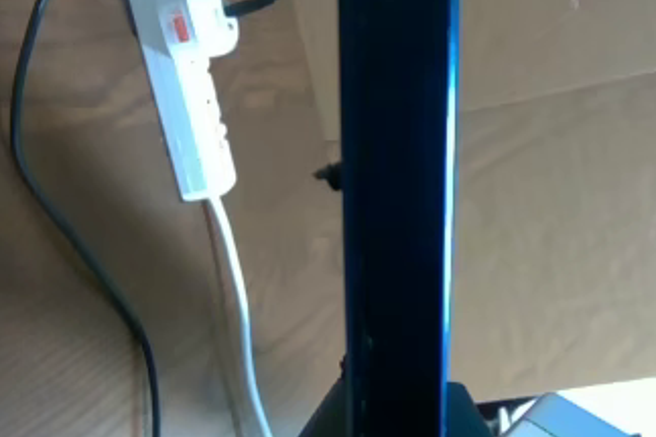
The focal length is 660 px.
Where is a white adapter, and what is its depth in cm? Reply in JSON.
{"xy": [187, 31], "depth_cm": 45.6}
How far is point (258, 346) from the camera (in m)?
0.589
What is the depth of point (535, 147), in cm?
90.0
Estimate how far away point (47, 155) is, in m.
0.361
